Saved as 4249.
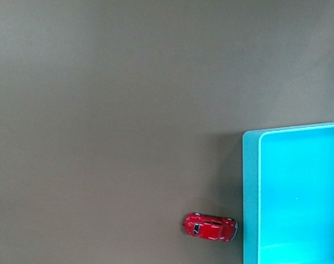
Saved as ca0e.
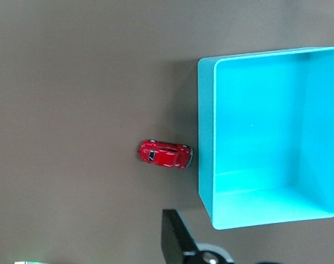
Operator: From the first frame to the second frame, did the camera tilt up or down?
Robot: Down
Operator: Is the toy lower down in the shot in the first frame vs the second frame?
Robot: Yes
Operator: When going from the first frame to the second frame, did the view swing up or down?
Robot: Down
